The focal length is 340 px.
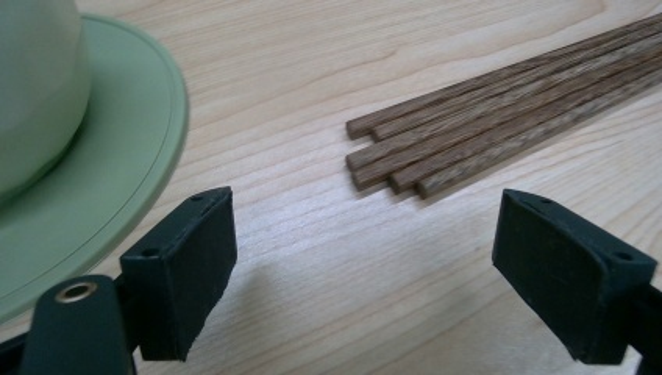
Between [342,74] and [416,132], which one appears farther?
[342,74]

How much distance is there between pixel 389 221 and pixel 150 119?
0.338 feet

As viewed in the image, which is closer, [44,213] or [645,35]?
[44,213]

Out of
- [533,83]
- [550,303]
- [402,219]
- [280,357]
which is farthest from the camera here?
[533,83]

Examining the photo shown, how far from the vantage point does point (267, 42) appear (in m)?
0.169

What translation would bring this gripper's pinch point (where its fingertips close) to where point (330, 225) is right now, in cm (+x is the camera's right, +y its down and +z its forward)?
(-1.0, 0.6, 0.6)

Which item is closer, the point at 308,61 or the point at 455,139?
the point at 455,139

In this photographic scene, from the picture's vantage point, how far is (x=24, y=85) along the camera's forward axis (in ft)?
0.297

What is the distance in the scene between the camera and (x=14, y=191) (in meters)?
0.111

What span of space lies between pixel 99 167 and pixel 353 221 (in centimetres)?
9.6

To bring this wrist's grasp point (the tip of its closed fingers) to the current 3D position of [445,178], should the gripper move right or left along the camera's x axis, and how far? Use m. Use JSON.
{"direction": "right", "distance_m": 0.031}

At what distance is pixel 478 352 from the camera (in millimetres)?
99

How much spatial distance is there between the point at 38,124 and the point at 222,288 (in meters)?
0.076

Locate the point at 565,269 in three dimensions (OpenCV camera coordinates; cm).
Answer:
(4.7, 1.6, 6.8)

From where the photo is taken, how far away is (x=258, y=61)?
16.2 cm

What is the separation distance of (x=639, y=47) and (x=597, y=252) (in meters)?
0.162

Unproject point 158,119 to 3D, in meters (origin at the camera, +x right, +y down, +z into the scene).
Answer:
(-0.070, -0.028, 0.137)

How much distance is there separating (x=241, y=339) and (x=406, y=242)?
0.200 ft

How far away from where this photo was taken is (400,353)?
99 mm

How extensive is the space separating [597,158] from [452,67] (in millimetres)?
72

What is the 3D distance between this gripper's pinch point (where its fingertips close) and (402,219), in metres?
0.018

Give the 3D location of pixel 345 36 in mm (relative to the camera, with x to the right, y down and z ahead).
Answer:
(7, -77, 172)

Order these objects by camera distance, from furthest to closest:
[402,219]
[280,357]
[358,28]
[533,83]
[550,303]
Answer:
[358,28] → [533,83] → [402,219] → [280,357] → [550,303]

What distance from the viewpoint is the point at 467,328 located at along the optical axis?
0.336 feet

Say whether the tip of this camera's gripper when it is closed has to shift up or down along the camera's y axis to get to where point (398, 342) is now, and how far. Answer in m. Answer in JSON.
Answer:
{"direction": "down", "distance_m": 0.039}

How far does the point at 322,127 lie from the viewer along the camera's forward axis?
142 mm

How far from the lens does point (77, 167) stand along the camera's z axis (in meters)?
0.124
